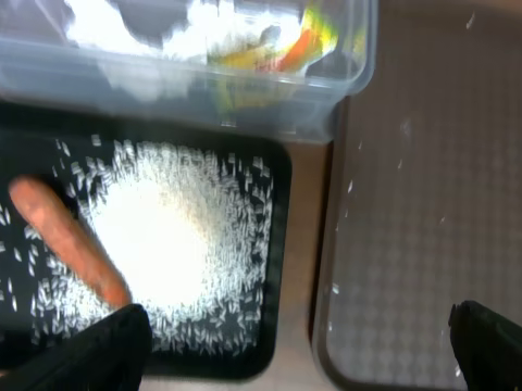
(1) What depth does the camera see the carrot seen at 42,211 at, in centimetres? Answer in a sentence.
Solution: Relative to the camera, the carrot seen at 42,211 sits at a depth of 26.1 cm.
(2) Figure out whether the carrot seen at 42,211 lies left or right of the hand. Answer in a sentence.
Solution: Aligning the TCP with the carrot seen at 42,211 requires a shift to the left.
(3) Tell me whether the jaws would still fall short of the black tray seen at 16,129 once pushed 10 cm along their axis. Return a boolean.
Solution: true
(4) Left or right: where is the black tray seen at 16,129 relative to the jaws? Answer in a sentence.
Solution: Relative to the end effector, the black tray seen at 16,129 falls on the left.
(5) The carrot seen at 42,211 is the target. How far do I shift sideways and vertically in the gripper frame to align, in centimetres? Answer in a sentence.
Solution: To line the gripper up with the carrot seen at 42,211 in its own frame, it should move 19.0 cm left and 5.3 cm down.
